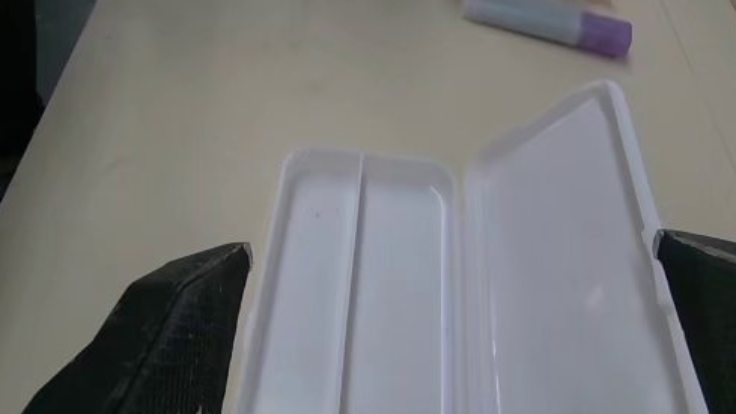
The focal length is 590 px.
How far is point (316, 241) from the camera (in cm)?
28.6
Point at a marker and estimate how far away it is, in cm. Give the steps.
Position in the image: (494, 6)
Endpoints: (543, 37), (553, 0)
Size in the image = √((553 − 543)² + (37 − 0)²) = 38 px
True size ≈ 2.7 cm
Distance = focal length × true size / size in the image = 590 × 2.7 / 38 = 41.9 cm
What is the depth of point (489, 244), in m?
0.269
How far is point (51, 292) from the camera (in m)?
0.258
